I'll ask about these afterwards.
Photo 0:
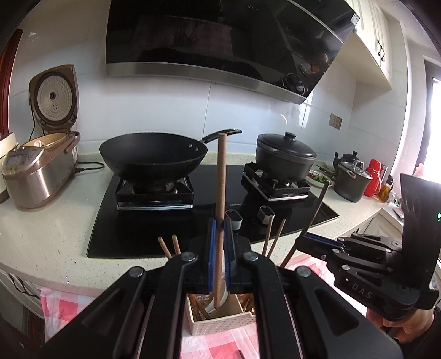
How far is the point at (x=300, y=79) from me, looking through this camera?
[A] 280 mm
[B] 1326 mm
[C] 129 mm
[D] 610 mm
D
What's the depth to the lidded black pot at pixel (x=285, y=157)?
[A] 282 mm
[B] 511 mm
B
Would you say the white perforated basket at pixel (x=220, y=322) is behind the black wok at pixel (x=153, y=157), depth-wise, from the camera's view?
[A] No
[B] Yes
A
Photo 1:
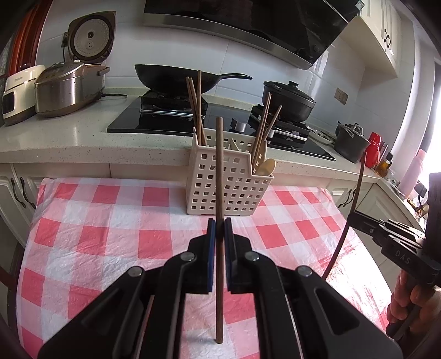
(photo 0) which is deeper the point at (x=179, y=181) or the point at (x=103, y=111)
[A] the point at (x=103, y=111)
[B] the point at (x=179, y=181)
A
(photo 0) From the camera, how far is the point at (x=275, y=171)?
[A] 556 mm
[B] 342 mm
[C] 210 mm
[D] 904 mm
A
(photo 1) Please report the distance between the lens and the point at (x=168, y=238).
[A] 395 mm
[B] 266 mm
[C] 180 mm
B
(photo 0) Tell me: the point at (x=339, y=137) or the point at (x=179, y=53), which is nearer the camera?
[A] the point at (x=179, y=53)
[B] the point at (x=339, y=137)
A
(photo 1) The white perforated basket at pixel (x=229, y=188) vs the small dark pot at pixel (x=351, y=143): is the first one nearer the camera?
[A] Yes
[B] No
A
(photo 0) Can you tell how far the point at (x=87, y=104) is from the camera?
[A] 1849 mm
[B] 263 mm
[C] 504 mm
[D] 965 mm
C
